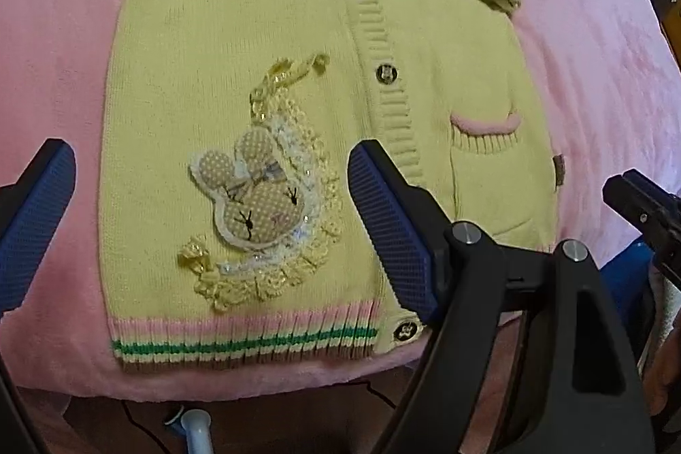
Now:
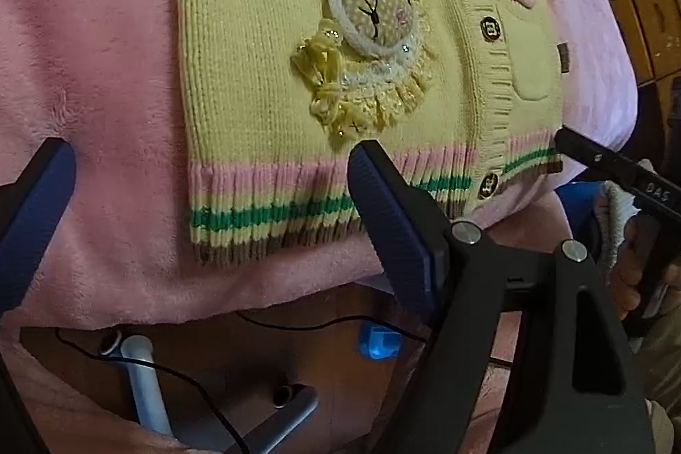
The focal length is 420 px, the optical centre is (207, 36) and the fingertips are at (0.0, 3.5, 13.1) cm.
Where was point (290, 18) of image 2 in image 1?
[182, 227]
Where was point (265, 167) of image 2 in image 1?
[158, 323]
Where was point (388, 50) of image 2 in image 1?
[267, 244]
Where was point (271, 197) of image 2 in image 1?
[164, 340]
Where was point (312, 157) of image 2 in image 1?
[195, 319]
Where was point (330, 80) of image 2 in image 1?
[207, 271]
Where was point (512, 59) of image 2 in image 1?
[461, 208]
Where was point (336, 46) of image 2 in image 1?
[201, 254]
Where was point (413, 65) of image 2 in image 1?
[305, 247]
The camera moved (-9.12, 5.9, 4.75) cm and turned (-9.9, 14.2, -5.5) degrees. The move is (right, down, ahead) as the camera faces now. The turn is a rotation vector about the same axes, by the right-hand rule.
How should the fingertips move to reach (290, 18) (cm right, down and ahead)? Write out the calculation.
Same point in image 1: (182, 227)
Lens distortion: large, but it mostly cancels out here
Corrected for the turn = (182, 227) rotated by (9.9, -14.2, 5.5) degrees = (64, 144)
Parallax in x = 64 − 290 = -226 px
Pixels from centre = 64 − 207 = -143 px
Depth = (focal length × move right − pixels from centre × move ahead) ÷ parallax = (420 × (-9.12) − (-143) × 4.75) ÷ (-226) = (-3830.4 − (-679.25)) ÷ (-226) = -3151.15 ÷ (-226) = 13.9 cm
Right of the camera = (x − centre x) × depth ÷ focal length = (290 − 207) × 13.9 ÷ 420 = 2.7 cm
Down from the camera = (y − centre y) × depth ÷ focal length = (18 − 36) × 13.9 ÷ 420 = -0.6 cm
From the fingertips = (right, down, depth) − fingertips = (2.7, -0.6, 13.9) − (0.0, 3.5, 13.1) = (2.7, -4.1, 0.8) cm
Would closing now pinch that exact spot? no
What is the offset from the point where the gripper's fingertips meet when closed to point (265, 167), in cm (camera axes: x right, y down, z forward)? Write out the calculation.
Same point in image 1: (158, 323)
Lens distortion: too large to triangulate
Depth by eye ≈ 11.8 cm
Right of the camera ≈ 1.7 cm
Down from the camera ≈ 3.9 cm
From the fingertips = (right, down, depth) − fingertips = (1.7, 3.9, 11.8) − (0.0, 3.5, 13.1) = (1.7, 0.4, -1.3) cm
Would closing now pinch that exact spot? yes
